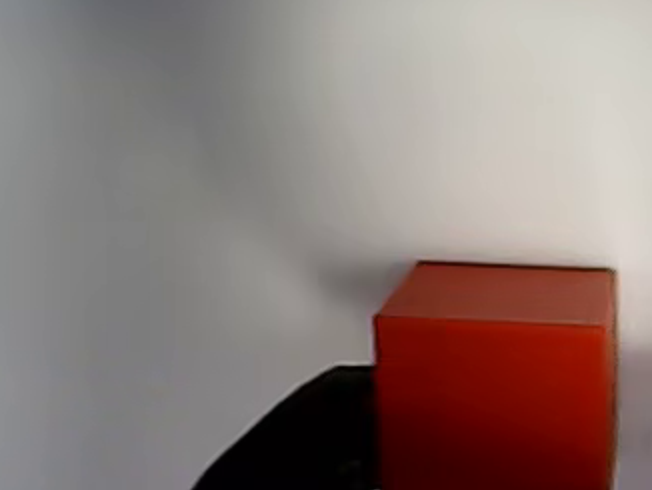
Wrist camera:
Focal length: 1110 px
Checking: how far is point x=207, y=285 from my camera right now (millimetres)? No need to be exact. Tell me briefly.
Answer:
The camera's distance to point x=207, y=285 comes out to 116 millimeters.
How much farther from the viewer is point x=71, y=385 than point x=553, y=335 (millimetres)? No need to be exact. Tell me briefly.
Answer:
The extra depth of point x=71, y=385 over point x=553, y=335 is 34 millimeters.
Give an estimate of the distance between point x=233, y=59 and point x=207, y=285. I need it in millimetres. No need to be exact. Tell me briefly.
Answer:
The distance separating point x=233, y=59 and point x=207, y=285 is roughly 24 millimeters.
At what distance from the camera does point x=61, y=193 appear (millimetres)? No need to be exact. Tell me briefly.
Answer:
From the lens, point x=61, y=193 is about 119 millimeters away.
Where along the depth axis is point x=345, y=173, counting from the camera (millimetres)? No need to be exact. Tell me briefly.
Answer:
From the lens, point x=345, y=173 is about 109 millimeters away.
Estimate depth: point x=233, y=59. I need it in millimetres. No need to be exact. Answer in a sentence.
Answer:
From the viewpoint of this photo, point x=233, y=59 is 110 millimeters away.
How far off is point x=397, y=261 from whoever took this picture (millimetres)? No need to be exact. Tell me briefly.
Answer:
The range from the camera to point x=397, y=261 is 109 millimeters.
